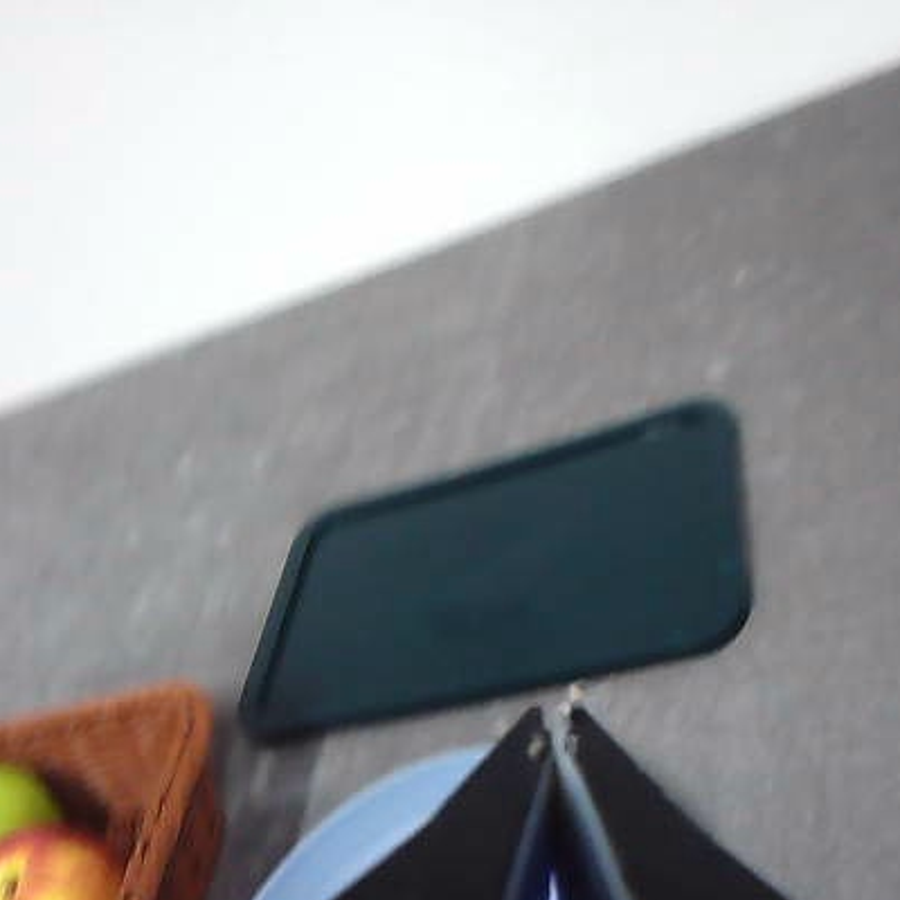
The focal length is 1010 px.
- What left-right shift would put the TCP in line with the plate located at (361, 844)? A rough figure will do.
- left 0.08 metres
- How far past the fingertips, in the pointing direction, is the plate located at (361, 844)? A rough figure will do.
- 0.23 metres
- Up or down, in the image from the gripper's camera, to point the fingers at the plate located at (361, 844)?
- down
